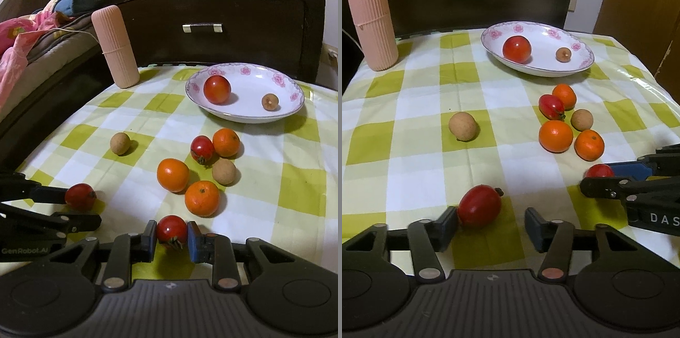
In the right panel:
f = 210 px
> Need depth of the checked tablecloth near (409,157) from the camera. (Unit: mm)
about 200 mm
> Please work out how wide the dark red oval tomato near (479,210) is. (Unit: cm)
about 3.2 cm
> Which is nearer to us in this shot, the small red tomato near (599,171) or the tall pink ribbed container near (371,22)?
the small red tomato
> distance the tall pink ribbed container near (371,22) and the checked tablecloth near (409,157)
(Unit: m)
about 0.216 m
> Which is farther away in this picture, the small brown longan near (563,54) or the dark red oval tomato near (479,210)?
the small brown longan
